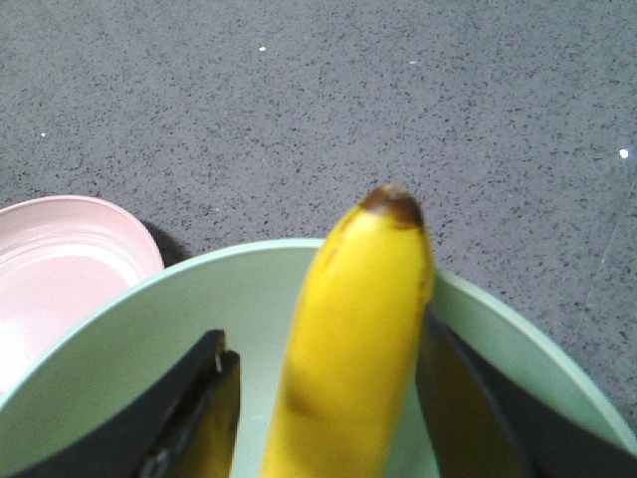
nearer of the spot at (53, 128) and the spot at (80, 428): spot at (80, 428)
spatial distance the spot at (113, 291) to the spot at (60, 136) (centimetres): 17.6
the spot at (52, 15) depth (from camera) (centimetres): 51.8
measured depth of the spot at (93, 66) (centimetres): 44.5
the spot at (113, 291) z-depth (centimetres): 28.9
depth at the spot at (127, 315) (centimetres): 17.1
